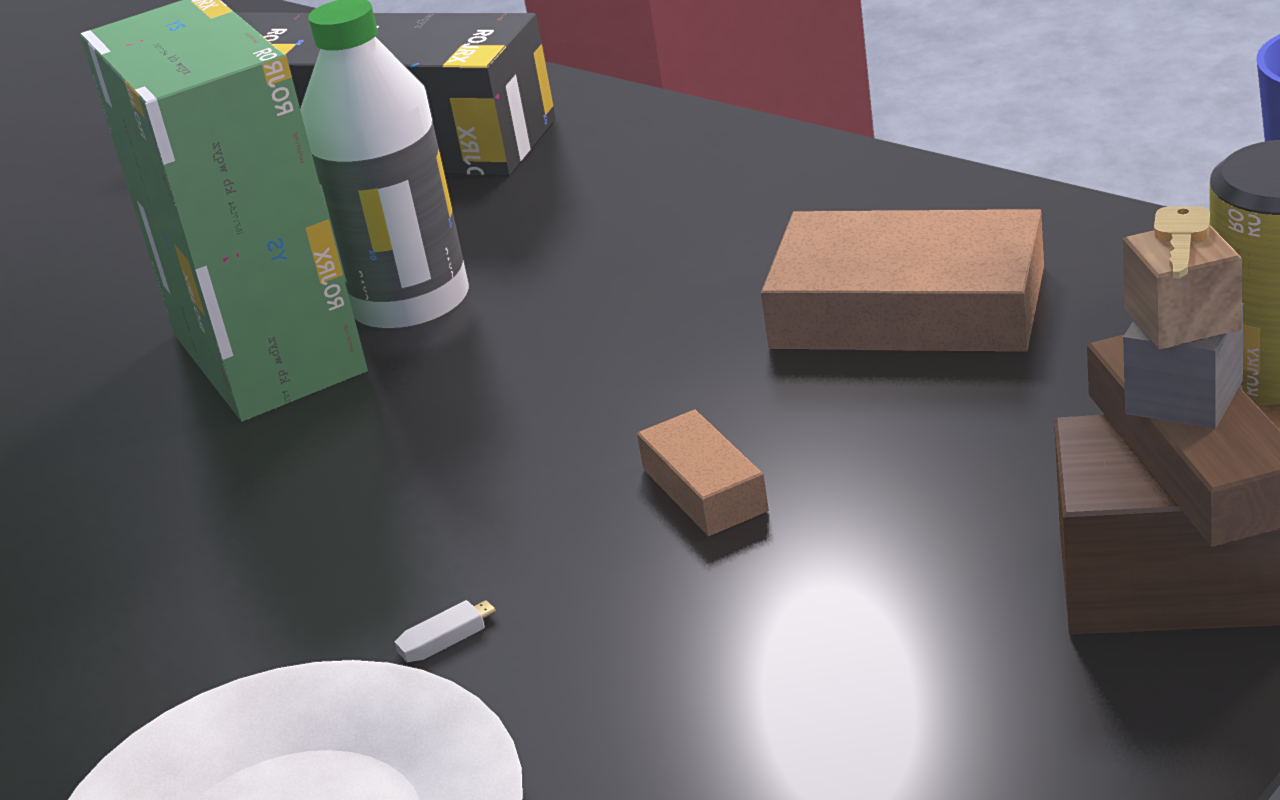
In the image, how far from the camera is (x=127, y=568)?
35.48 inches

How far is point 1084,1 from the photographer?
11.155ft

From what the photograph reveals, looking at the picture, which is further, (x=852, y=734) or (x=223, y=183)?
(x=223, y=183)

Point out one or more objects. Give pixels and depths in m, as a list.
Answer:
- key (1181, 232): 0.716 m
- bottle (380, 174): 0.995 m

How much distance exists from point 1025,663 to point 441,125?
0.53 meters

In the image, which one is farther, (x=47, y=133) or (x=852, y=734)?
(x=47, y=133)

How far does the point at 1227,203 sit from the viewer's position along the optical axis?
763 millimetres

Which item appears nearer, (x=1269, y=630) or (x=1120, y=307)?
(x=1269, y=630)

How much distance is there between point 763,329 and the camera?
98.7 cm

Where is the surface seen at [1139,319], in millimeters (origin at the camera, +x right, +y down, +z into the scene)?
(173, -28, 729)

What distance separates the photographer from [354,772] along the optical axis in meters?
0.76

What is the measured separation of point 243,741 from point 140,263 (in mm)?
430

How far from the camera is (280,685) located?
0.80 metres

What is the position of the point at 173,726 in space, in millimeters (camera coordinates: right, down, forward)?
(-174, 122, 785)

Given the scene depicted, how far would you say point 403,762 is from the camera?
0.76 m

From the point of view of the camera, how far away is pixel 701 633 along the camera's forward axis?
0.81 m

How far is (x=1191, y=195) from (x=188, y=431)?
2.09m

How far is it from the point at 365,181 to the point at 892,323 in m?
0.26
